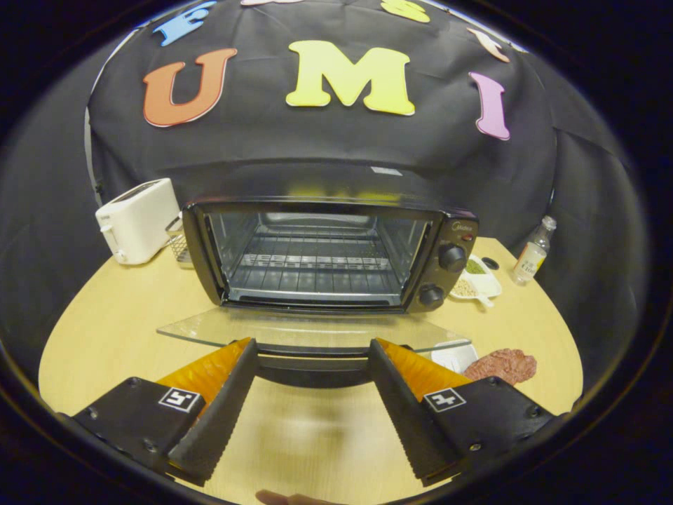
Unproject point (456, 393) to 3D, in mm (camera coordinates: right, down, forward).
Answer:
(52, 66, 65)

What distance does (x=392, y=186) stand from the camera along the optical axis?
0.29 meters

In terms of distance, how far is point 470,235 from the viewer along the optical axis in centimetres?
23.2

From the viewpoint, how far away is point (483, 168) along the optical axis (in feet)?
1.93

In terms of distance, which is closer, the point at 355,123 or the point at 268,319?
the point at 268,319

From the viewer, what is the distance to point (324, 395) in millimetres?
215

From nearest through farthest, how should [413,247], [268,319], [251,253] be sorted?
[413,247]
[268,319]
[251,253]

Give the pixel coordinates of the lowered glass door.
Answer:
(310,328)

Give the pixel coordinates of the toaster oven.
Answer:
(324, 252)

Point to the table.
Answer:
[106, 337]

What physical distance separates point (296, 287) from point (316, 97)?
54.0 centimetres

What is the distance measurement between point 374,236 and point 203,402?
1.424 ft

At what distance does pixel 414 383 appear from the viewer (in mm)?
86

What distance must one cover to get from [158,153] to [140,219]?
305 millimetres

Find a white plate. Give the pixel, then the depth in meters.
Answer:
(456, 355), 0.241 meters

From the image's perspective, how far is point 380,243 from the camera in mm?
436

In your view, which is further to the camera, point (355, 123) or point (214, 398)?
point (355, 123)

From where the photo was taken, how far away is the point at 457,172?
597 mm

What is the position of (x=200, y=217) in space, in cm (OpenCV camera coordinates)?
(-14.5, -4.4, 20.9)

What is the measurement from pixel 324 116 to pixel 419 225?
1.480 ft

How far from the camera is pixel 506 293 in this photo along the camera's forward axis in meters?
0.40

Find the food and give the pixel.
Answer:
(500,365)
